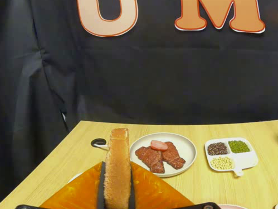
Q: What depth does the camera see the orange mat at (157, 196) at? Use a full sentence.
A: The camera is separated from the orange mat at (157, 196) by 9.7 cm.
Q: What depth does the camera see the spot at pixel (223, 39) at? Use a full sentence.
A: The camera is separated from the spot at pixel (223, 39) by 60.6 cm.
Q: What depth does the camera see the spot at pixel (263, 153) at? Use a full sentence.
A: The camera is separated from the spot at pixel (263, 153) by 48.5 cm.
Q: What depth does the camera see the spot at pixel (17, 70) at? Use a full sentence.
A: The camera is separated from the spot at pixel (17, 70) by 68.1 cm.
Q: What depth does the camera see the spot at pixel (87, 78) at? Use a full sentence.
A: The camera is separated from the spot at pixel (87, 78) by 87.8 cm.
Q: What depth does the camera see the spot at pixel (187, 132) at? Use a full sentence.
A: The camera is separated from the spot at pixel (187, 132) by 66.4 cm.
